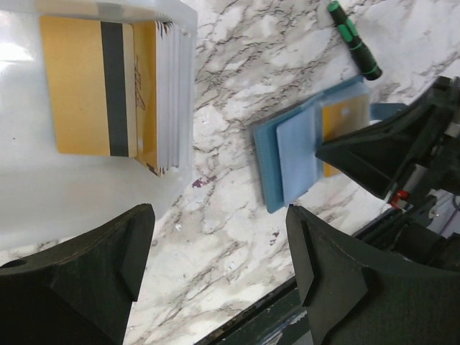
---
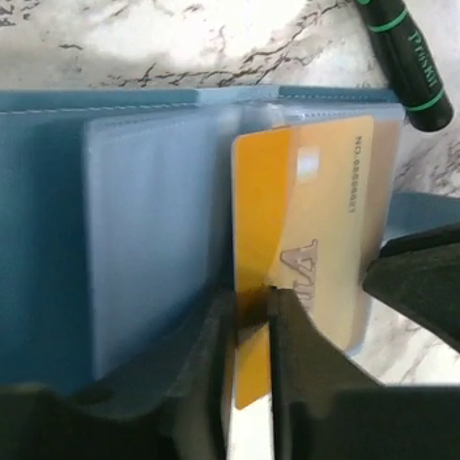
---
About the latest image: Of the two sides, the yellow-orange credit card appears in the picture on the right.
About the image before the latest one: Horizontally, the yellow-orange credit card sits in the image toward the left.
